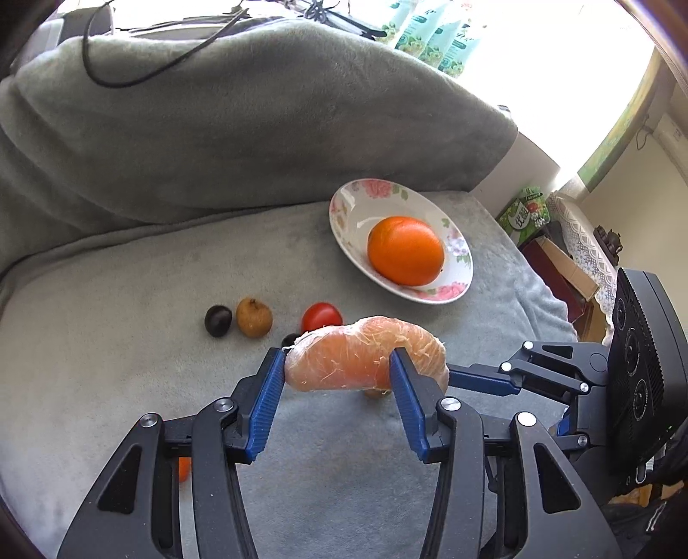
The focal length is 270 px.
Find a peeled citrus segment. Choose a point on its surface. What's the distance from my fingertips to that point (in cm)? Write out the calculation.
Where the fingertips would meet: at (338, 353), depth ≈ 13.1 cm
Peeled citrus segment: at (366, 359), depth ≈ 11.8 cm
Forward = object depth − fingertip depth = 11.8 − 13.1 = -1.3 cm
Right of the fingertips ≈ 1.3 cm
Down from the fingertips ≈ -0.1 cm
Straight-line distance = √(forward² + right² + down²) = √((-1.3)² + 1.3² + (-0.1)²) = 1.8 cm
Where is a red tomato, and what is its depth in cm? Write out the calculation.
Position in the image: (321, 317)
Edge pixels: (301, 320), (339, 311)
Size in the image = √((339 − 301)² + (320 − 311)²) = 39 px
Actual size ≈ 3.0 cm
Depth = focal length × actual size / size in the image = 270 × 3.0 / 39 = 20.8 cm
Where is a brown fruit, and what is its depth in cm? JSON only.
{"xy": [254, 317], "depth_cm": 18.1}
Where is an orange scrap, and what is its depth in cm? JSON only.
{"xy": [184, 467], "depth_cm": 12.1}
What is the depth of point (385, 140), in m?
0.27
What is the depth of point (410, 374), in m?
0.10
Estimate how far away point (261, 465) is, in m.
0.14
